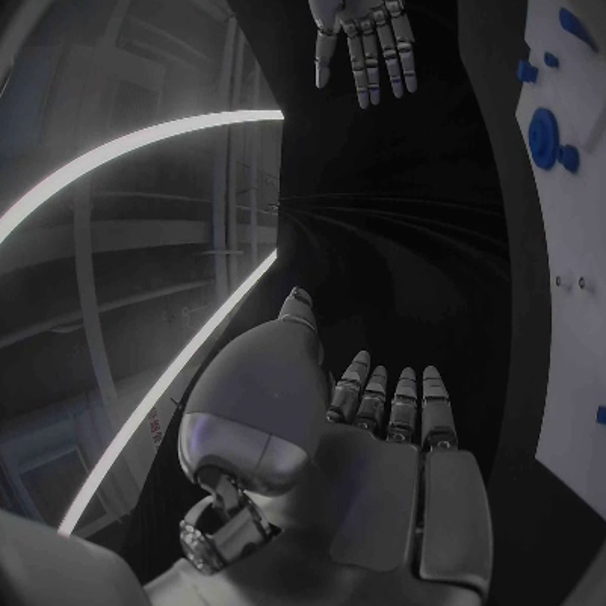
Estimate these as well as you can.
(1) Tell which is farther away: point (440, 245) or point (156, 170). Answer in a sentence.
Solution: Between point (440, 245) and point (156, 170), the more distant from the lens is point (156, 170).
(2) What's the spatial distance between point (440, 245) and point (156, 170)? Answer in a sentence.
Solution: The distance separating point (440, 245) and point (156, 170) is roughly 2.60 m.
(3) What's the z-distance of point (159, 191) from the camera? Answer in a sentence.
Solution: Point (159, 191) sits 1.83 m from the camera.
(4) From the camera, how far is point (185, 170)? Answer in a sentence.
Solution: From the viewpoint of this photo, point (185, 170) is 2.03 m away.
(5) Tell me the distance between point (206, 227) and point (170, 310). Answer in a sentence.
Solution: The direct distance between point (206, 227) and point (170, 310) works out to 0.88 m.
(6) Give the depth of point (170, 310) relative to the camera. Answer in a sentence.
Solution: From the viewpoint of this photo, point (170, 310) is 2.11 m away.
